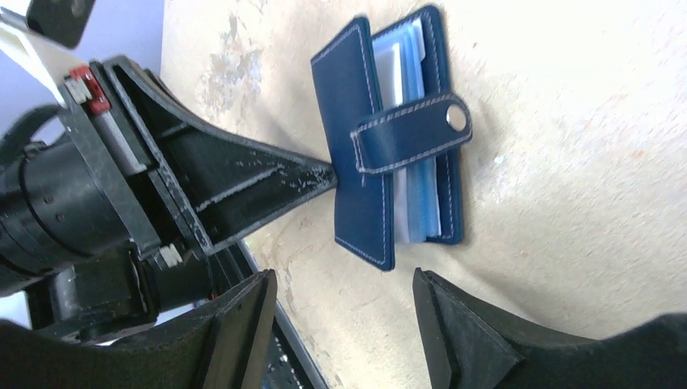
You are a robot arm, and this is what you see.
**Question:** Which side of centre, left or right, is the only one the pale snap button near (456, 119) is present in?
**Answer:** right

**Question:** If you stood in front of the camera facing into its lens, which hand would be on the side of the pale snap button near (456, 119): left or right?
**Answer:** left

